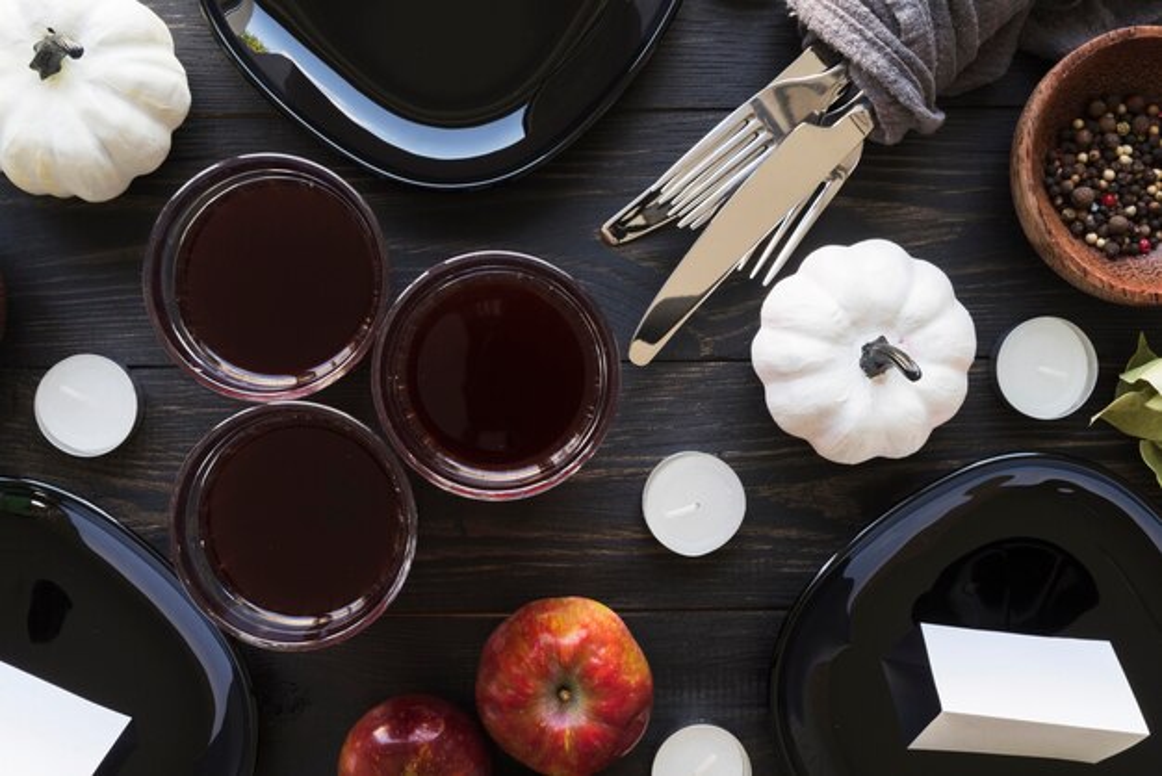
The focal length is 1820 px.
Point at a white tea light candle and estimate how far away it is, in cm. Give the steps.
Pixel: (693, 504)
Edge pixels: (665, 459), (723, 544)
Apparent size = √((723 - 665)² + (544 - 459)²) = 103 px
Physical size ≈ 3.8 cm
Depth = focal length · physical size / apparent size = 1820 · 3.8 / 103 = 67.1 cm
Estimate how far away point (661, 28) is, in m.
0.66
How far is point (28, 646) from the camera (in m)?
0.66
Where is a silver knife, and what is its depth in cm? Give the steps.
Pixel: (748, 221)
Edge pixels: (630, 359), (860, 103)
Apparent size = √((860 - 630)² + (359 - 103)²) = 344 px
Physical size ≈ 12.4 cm
Depth = focal length · physical size / apparent size = 1820 · 12.4 / 344 = 65.6 cm
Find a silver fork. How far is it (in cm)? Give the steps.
Pixel: (730, 151)
Edge pixels: (611, 244), (841, 64)
Apparent size = √((841 - 611)² + (244 - 64)²) = 292 px
Physical size ≈ 10.6 cm
Depth = focal length · physical size / apparent size = 1820 · 10.6 / 292 = 66.1 cm
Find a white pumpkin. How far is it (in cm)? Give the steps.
Pixel: (864, 351)
Edge pixels: (808, 440), (921, 260)
Apparent size = √((921 - 808)² + (440 - 260)²) = 213 px
Physical size ≈ 7.6 cm
Depth = focal length · physical size / apparent size = 1820 · 7.6 / 213 = 64.9 cm
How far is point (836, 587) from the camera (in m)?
0.66
